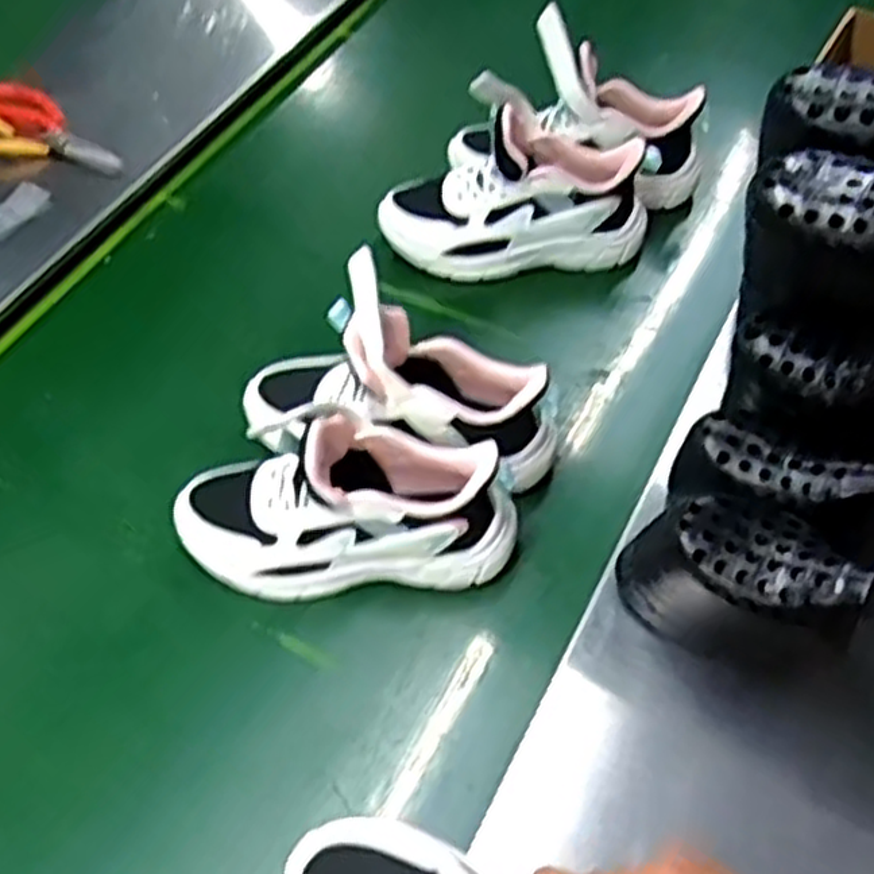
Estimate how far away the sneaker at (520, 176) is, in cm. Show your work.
Edge pixels: (377, 208), (647, 209)
Physical size across the line of sight ≈ 23.8 cm
Size in the image = √((647 - 377)² + (209 - 208)²) = 270 px
Focal length ≈ 940 px
Distance from the camera = focal length × physical size / size in the image = 940 × 23.8 / 270 = 82.9 cm
